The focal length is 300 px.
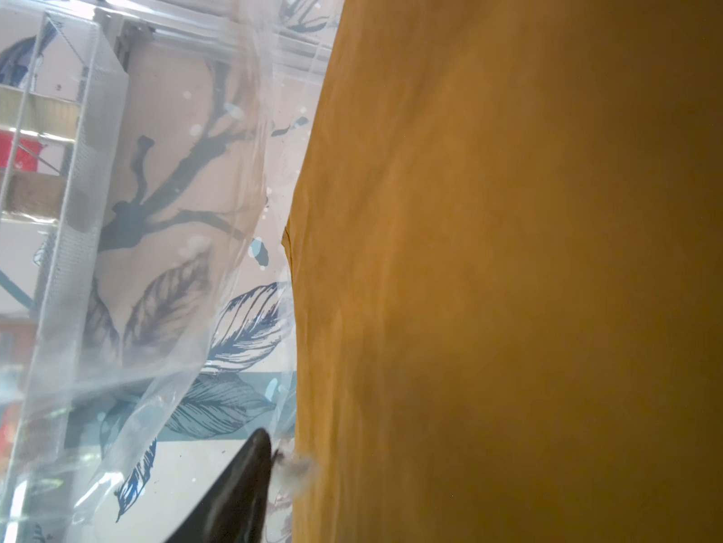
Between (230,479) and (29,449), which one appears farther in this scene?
(29,449)

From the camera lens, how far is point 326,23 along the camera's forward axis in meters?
0.454

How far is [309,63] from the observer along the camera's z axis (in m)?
0.493

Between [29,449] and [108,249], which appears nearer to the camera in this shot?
[29,449]

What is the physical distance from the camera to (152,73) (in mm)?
434

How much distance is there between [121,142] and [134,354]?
0.277 metres

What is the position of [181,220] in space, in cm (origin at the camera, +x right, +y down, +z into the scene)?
(-26.1, -6.9, 42.8)

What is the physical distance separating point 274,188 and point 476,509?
46.8cm

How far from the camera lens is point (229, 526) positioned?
0.221 feet

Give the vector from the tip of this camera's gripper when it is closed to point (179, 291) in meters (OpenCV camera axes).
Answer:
(-0.254, -0.024, 0.322)

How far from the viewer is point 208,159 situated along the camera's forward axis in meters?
0.447

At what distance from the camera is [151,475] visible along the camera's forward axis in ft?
1.256

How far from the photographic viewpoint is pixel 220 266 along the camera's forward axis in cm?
43.7

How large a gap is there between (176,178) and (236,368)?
27.1 centimetres

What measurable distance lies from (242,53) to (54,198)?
330 mm

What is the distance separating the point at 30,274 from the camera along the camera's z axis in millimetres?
367

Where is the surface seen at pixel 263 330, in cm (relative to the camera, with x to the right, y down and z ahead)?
(-14.5, 8.1, 44.4)

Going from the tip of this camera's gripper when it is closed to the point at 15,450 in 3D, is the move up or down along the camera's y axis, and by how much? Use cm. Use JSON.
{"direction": "down", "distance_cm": 10.0}

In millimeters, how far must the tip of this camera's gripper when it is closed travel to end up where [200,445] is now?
411

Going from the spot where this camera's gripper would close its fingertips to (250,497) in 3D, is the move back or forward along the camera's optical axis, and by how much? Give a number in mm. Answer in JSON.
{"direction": "back", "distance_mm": 18}

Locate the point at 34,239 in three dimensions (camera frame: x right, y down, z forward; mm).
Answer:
(-421, -38, 372)

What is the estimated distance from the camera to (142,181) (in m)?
0.417

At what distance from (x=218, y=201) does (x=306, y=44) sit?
274 mm

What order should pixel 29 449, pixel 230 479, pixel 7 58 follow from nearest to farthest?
pixel 230 479
pixel 29 449
pixel 7 58

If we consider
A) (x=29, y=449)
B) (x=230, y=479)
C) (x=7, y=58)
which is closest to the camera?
(x=230, y=479)

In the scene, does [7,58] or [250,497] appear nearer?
[250,497]

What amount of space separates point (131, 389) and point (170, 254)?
173 millimetres
